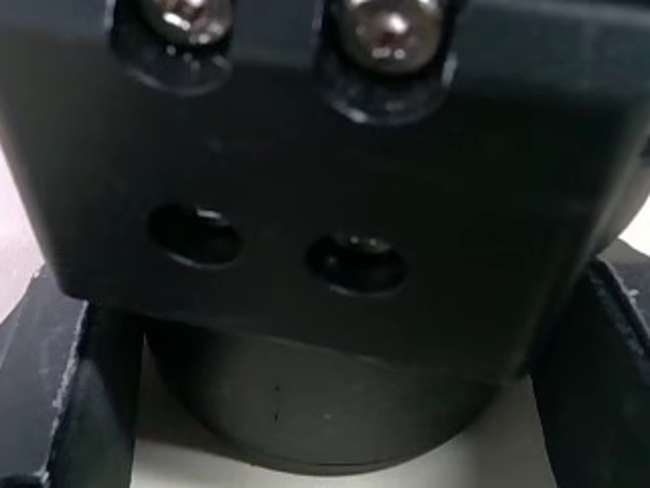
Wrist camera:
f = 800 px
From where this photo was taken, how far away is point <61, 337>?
0.066 m
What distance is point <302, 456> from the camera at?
0.081 m
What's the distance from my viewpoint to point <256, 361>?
0.067 m
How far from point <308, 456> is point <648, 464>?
0.032 m
